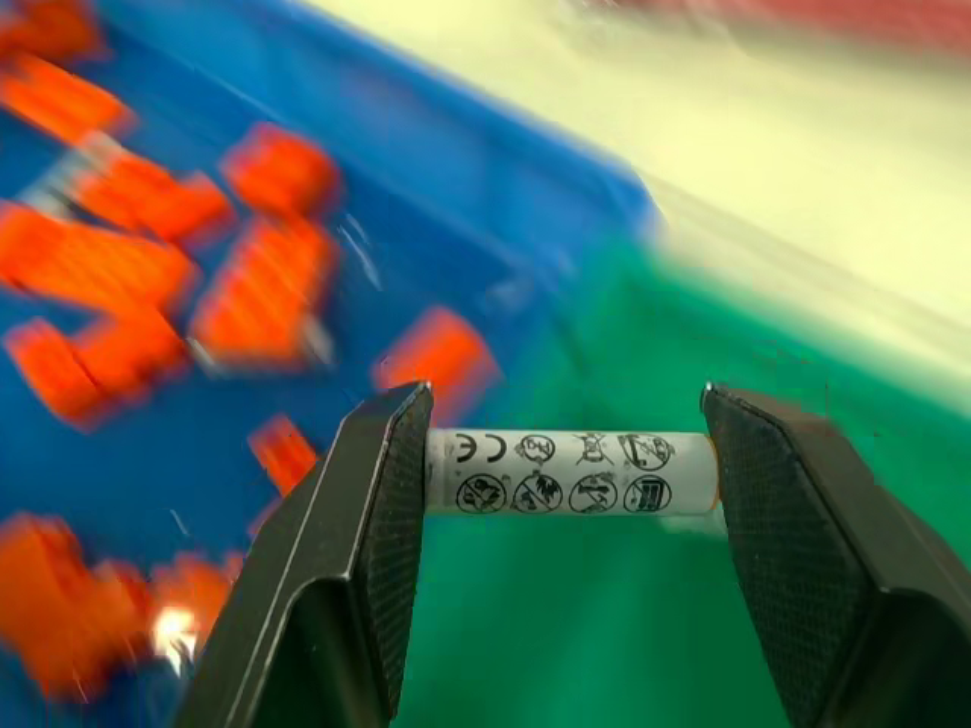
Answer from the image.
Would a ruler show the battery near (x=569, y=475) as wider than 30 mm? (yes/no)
no

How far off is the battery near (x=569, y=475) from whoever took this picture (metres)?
approx. 0.094 m

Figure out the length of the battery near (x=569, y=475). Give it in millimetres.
approx. 46 mm

